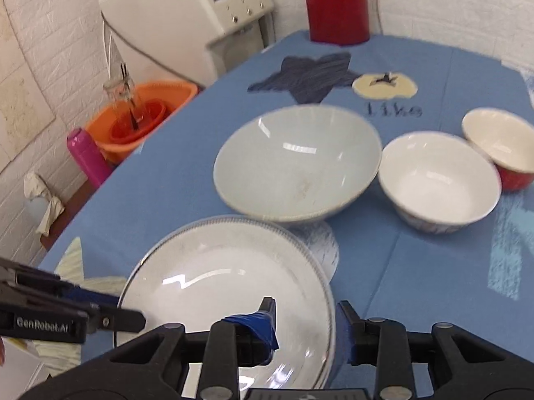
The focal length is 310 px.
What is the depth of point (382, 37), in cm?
58.9
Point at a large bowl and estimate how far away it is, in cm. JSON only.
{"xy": [297, 164], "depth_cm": 32.1}
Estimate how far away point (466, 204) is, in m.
0.262
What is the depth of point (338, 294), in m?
0.250
